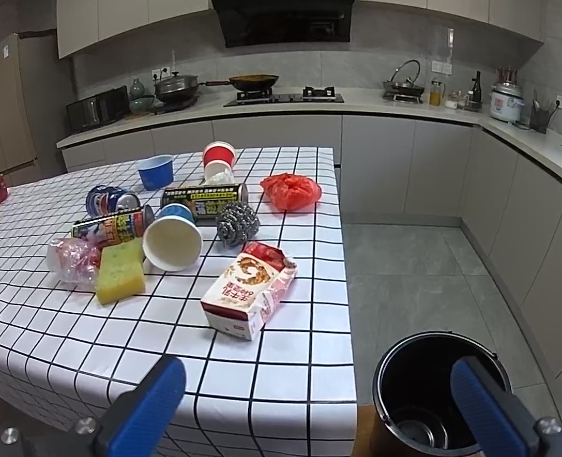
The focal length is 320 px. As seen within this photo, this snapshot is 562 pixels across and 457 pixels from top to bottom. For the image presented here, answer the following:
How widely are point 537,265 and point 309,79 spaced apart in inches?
75.72

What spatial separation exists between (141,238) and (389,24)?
228.2 centimetres

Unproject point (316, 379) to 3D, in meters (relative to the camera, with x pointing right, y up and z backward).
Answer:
(0.028, -0.125, -0.239)

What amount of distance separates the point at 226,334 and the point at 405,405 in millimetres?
520

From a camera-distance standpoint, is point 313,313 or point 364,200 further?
point 364,200

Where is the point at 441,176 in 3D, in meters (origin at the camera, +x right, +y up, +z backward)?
(1.031, 0.366, -1.857)

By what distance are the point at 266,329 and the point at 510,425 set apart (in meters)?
0.254

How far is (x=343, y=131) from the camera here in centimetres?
180.7

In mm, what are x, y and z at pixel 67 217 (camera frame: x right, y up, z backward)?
(-461, 38, -571)

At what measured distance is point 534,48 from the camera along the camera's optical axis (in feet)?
4.818

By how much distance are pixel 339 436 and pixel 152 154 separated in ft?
7.021

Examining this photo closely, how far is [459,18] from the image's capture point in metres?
1.564

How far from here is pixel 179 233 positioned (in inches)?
14.74

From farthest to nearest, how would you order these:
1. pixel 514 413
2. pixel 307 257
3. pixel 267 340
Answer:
pixel 307 257, pixel 267 340, pixel 514 413

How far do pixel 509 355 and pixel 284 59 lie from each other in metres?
2.336

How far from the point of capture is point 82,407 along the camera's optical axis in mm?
246

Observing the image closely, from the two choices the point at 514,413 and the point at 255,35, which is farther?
the point at 255,35

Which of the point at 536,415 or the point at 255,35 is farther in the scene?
the point at 255,35

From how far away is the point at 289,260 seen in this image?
34.3 centimetres

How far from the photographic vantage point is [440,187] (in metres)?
1.897

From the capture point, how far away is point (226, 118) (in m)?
1.841

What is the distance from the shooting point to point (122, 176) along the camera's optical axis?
74.3 cm

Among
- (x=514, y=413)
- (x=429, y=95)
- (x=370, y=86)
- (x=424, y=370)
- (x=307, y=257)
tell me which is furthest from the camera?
(x=370, y=86)
